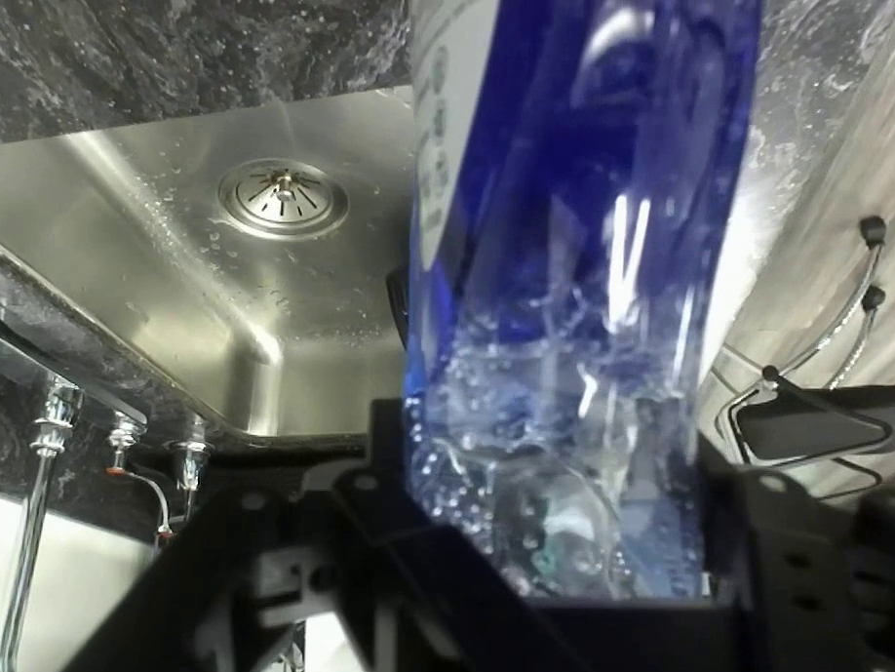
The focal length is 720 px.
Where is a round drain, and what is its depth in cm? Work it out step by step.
Location: (283, 198)
Edges: (220, 197), (345, 197)
Size in pixels = 345 - 220 = 125 px
Real size ≈ 10.9 cm
Depth = focal length * real size / size in pixels = 720 * 10.9 / 125 = 62.8 cm
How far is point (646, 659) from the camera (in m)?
0.09
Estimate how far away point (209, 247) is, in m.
0.69
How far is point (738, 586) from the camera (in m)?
0.10
